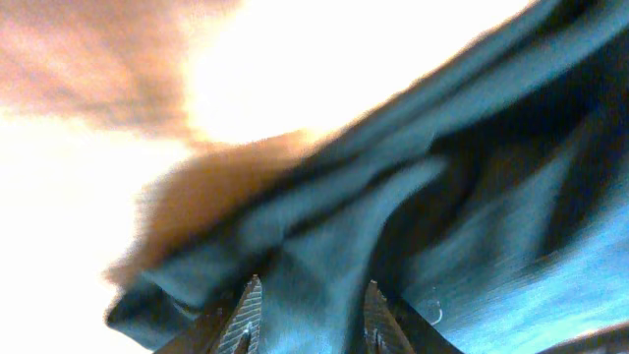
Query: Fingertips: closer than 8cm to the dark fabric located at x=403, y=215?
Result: Yes.
